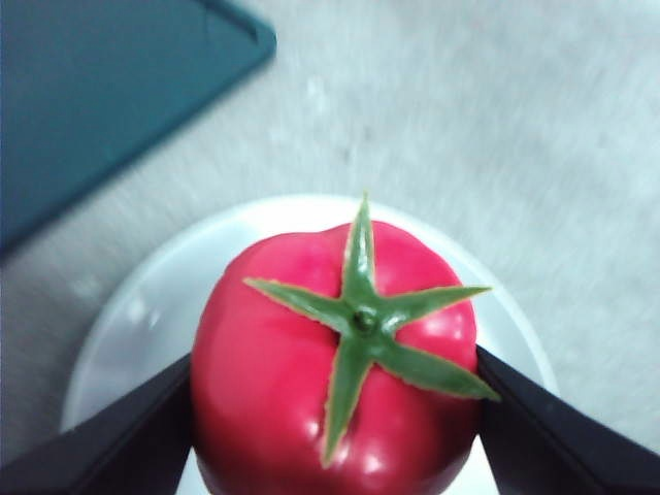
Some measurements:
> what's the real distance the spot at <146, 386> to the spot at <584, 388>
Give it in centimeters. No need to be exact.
About 20 cm, straight-line.
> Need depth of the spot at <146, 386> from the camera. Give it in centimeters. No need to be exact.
10 cm or so.
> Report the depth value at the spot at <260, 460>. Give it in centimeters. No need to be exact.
Somewhere near 10 cm.
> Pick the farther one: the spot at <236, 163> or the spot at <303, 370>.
The farther one is the spot at <236, 163>.
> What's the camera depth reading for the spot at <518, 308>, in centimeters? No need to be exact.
Roughly 22 cm.
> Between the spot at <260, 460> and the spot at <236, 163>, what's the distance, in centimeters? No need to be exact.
18 cm
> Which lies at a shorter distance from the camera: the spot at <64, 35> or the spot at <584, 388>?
The spot at <584, 388> is closest.
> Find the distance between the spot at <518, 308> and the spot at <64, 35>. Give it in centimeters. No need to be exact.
About 29 cm.
